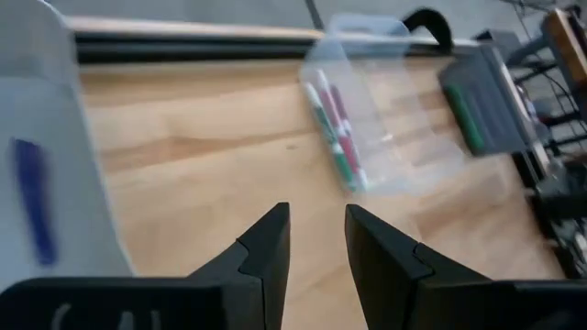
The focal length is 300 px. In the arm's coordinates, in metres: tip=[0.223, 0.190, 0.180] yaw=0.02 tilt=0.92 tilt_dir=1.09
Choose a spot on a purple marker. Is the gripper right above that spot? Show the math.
Purple marker: pixel (32, 211)
Going straight down, the gripper lands at: (195, 265)
Error right in the picture ≈ -0.115 m
Error up in the picture ≈ 0.028 m
Picture right, in the arm's axes = (cos(yaw), sin(yaw)) = (cos(0.02), sin(0.02)) = (1.000, 0.020)
Picture up, in the arm's axes = (-sin(yaw), cos(yaw)) = (-0.020, 1.000)
Move = error right × picture right + error up × picture up = -0.115 × (1.000, 0.020) + 0.028 × (-0.020, 1.000) = (-0.116, 0.026) m
Goal = tip + move = (0.223, 0.190) + (-0.116, 0.026) = (0.107, 0.216) m
Distance to move = √((-0.116)² + 0.026²) = 0.119 m
Lined up (within 0.02 m)? 0.119 ≥ 0.02, so no
